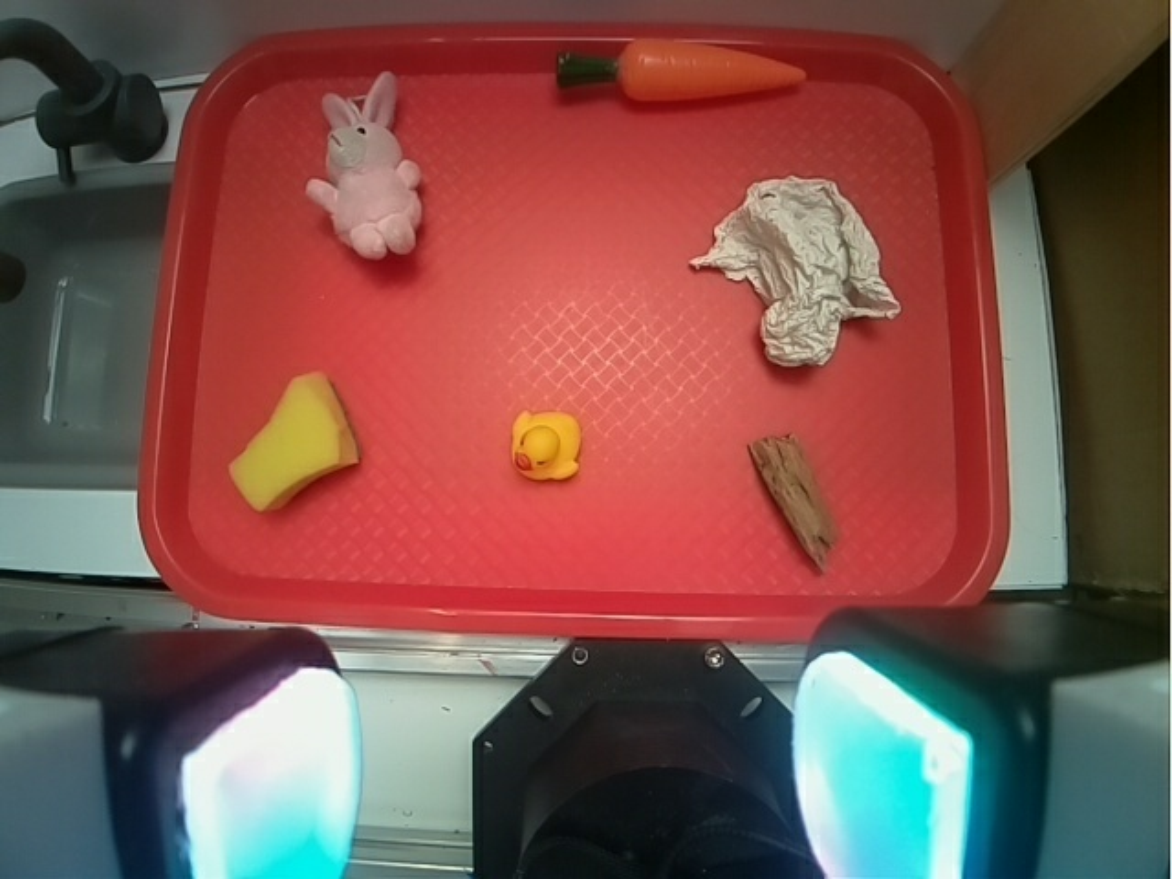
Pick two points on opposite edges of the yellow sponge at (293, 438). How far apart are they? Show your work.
Physical size: about 5.8 cm
Endpoints: (231, 475), (343, 410)
Apparent size = sqrt((343 - 231)^2 + (475 - 410)^2) = 129 px
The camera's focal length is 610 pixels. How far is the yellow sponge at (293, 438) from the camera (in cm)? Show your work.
Depth = focal length * physical size / apparent size = 610 * 5.8 / 129 = 27.4 cm
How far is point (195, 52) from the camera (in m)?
0.311
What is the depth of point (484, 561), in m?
0.289
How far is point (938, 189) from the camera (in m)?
0.296
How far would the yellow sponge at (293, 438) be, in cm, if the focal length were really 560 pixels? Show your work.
Depth = focal length * physical size / apparent size = 560 * 5.8 / 129 = 25.2 cm
